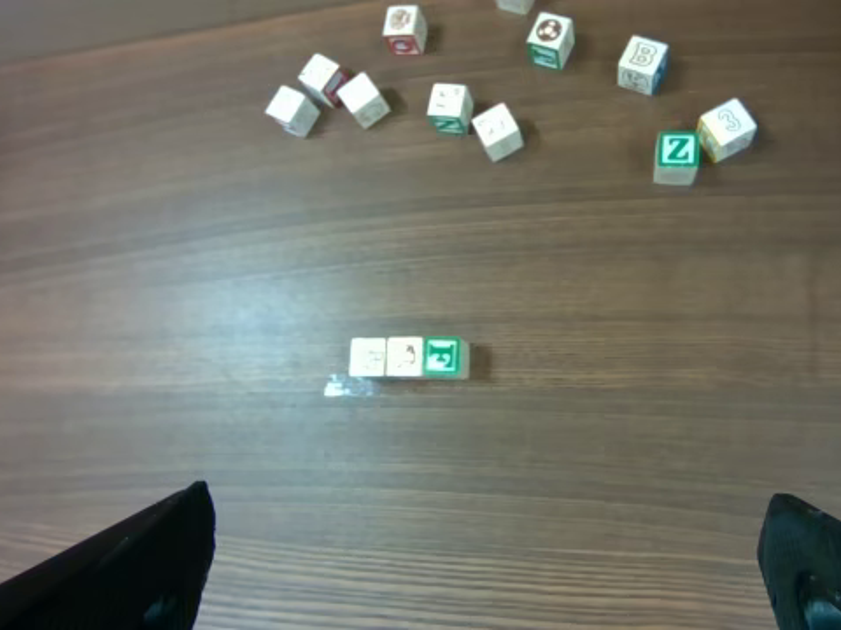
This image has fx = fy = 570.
1. wrist cam: the baseball-printed cube at (727, 128) above or below the jaws' center line, how far
2.1 cm up
2. wrist cam: the green-faced cube at (677, 142) above or below the jaws' center line, how far
1.1 cm up
3. L/R offset to the green-faced cube at (677, 142) from the tips?
14.2 cm to the right
4. For the baseball-printed cube at (727, 128), what's the left/right correction for the gripper?
18.0 cm to the right
